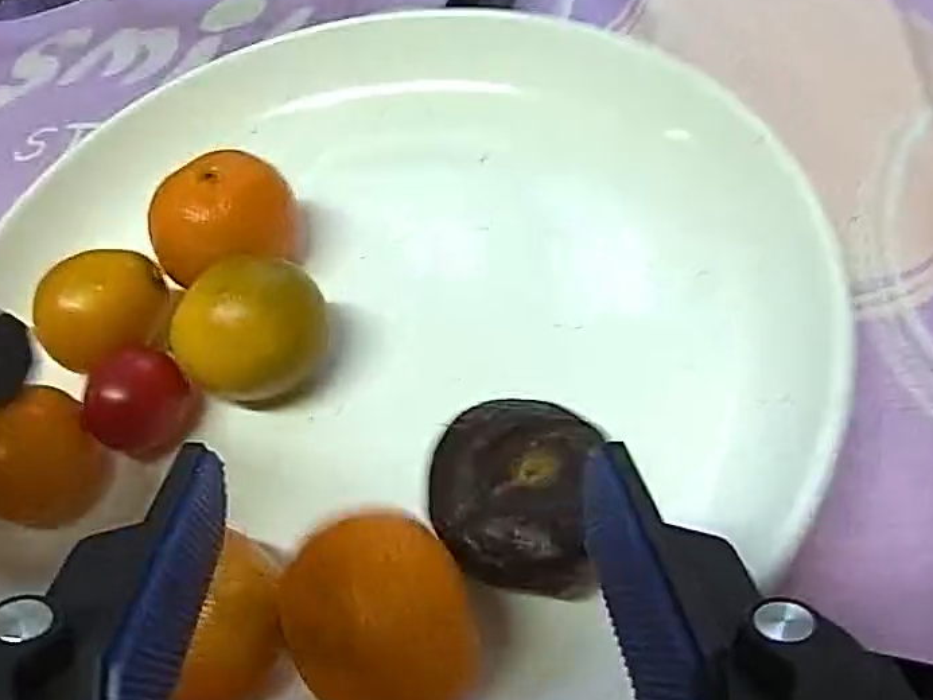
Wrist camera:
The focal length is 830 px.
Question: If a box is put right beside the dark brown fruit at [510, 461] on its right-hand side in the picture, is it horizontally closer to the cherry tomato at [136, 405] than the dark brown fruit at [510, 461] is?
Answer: no

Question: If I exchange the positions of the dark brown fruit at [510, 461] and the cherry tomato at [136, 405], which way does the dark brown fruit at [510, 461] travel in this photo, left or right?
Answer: left

